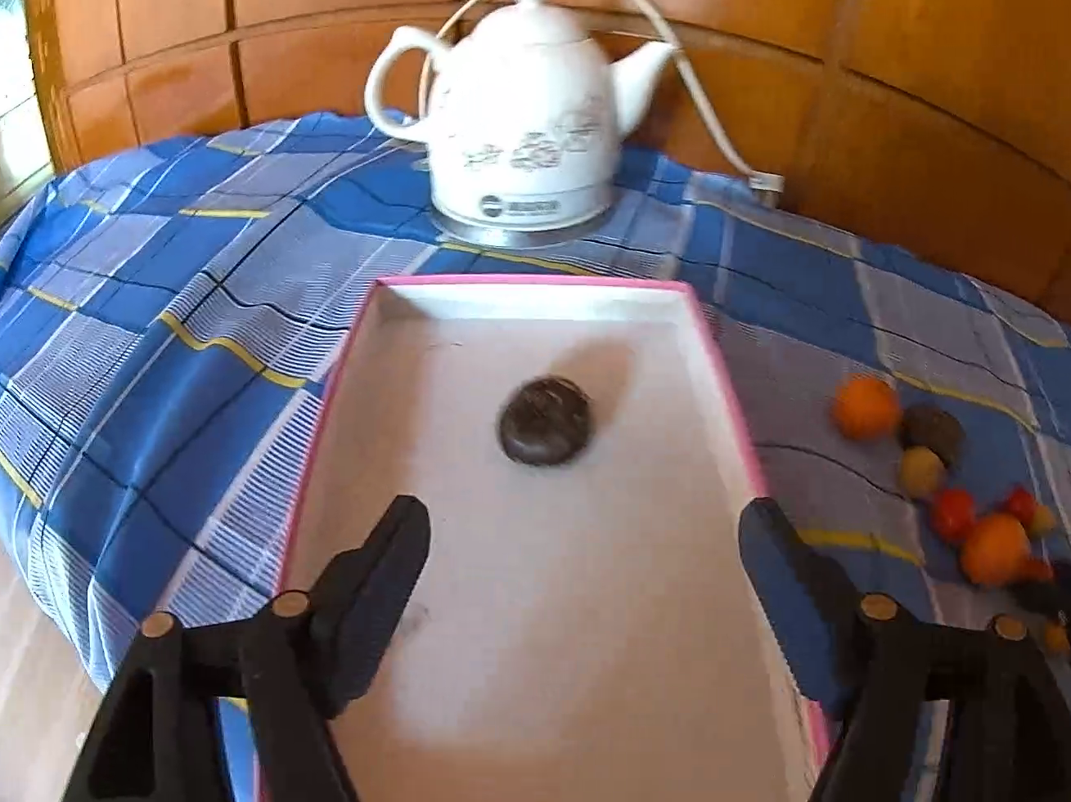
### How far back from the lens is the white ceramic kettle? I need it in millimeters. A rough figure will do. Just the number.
304

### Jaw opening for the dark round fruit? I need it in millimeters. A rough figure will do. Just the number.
43

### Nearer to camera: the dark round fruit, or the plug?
dark round fruit

